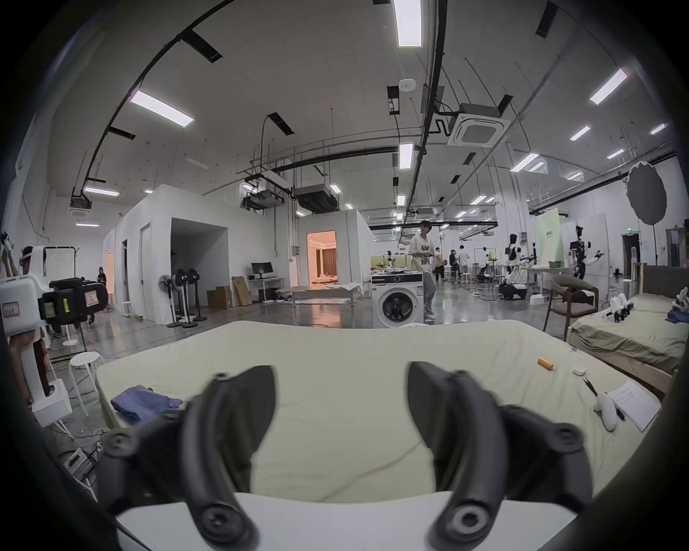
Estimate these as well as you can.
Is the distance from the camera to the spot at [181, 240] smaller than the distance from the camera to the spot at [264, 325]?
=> Nope
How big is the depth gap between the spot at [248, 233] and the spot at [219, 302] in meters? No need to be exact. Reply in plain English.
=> Around 1.0m deeper.
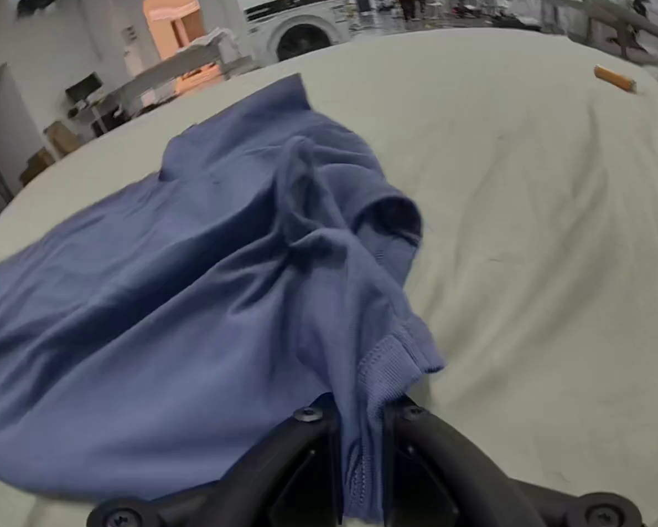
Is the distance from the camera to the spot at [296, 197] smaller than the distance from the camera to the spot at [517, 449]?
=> Nope
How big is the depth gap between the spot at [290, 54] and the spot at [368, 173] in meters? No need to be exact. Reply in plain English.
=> Around 1.5m deeper.
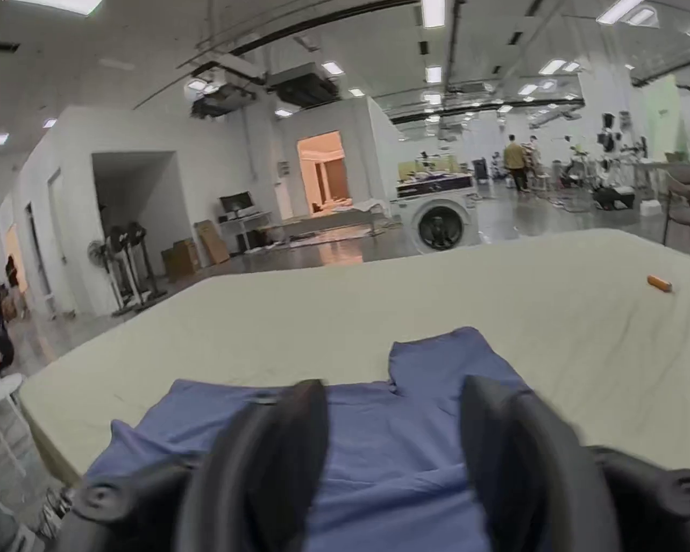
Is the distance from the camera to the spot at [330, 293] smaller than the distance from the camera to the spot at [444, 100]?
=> Yep
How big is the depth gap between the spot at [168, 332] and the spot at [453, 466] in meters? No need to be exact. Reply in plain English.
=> Around 0.6m deeper.
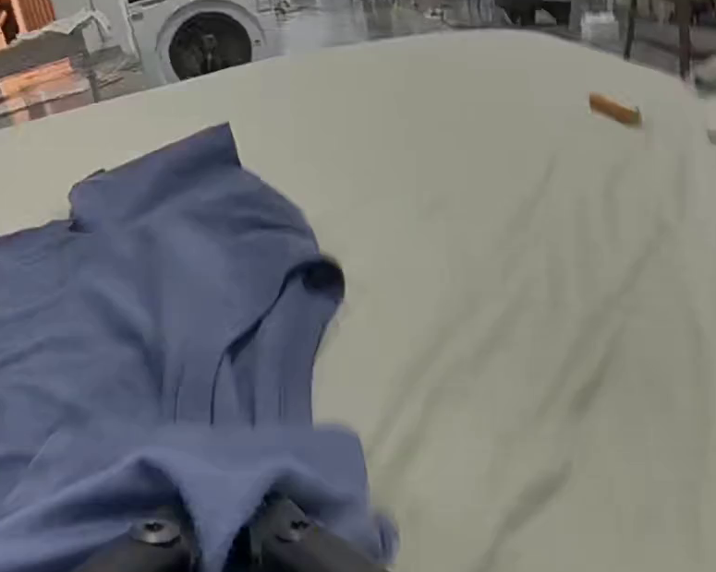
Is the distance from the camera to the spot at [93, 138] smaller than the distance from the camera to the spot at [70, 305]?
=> Nope
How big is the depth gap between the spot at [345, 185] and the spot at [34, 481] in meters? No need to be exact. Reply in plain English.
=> Around 0.3m deeper.
